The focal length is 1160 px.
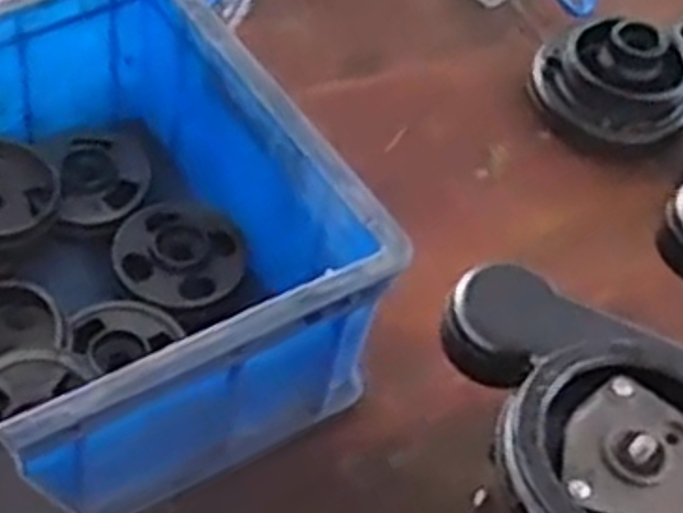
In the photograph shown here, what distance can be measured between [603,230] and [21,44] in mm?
427

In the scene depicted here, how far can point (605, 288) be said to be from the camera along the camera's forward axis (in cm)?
83.4

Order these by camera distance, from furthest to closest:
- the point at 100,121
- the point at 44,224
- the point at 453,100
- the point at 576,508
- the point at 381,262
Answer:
1. the point at 453,100
2. the point at 100,121
3. the point at 44,224
4. the point at 381,262
5. the point at 576,508

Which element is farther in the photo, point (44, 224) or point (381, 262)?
point (44, 224)

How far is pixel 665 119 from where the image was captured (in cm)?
89.4

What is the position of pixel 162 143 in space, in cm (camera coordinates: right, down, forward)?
(-13.1, -8.2, 83.5)

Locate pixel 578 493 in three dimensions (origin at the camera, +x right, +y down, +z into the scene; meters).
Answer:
(0.100, 0.101, 0.513)

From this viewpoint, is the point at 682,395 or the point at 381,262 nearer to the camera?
the point at 682,395

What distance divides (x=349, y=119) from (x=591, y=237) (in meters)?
0.201

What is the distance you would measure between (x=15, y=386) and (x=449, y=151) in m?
0.405

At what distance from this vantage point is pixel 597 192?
2.881 feet

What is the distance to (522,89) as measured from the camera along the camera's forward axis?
0.938 meters

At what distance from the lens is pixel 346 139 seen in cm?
90.0

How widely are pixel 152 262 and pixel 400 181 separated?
0.222m

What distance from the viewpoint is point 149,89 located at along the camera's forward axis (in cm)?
81.4

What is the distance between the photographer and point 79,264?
2.491 ft

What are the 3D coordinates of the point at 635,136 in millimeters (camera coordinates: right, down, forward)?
(213, -88, 891)

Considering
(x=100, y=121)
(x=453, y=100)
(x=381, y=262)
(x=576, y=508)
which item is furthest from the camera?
(x=453, y=100)

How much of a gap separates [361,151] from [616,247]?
0.647 ft

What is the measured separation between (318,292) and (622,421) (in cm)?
16.4

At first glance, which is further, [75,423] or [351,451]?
[351,451]

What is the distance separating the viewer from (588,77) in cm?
88.9

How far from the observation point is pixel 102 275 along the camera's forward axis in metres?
0.766
